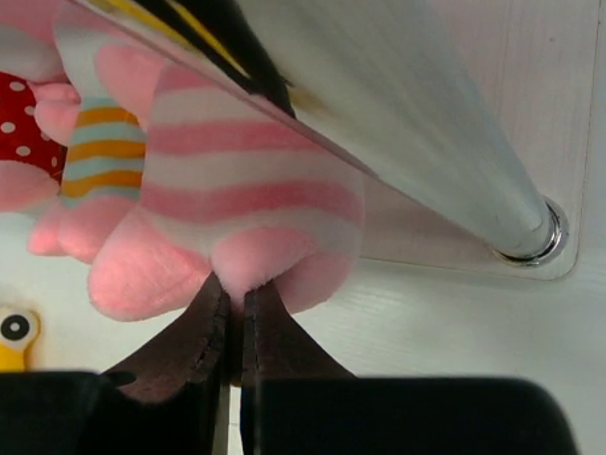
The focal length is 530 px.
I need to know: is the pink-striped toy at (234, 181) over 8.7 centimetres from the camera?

yes

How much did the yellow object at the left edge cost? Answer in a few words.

Can't tell from the photo.

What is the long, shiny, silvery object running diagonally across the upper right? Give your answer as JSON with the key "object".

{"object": "metal pole"}

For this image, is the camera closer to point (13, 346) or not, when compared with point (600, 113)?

no

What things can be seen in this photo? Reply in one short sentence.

There are several soft plush toys, a shiny metal pole on a flat plate, part of a yellow object with an eye, and dark gripper fingers on a pale surface.

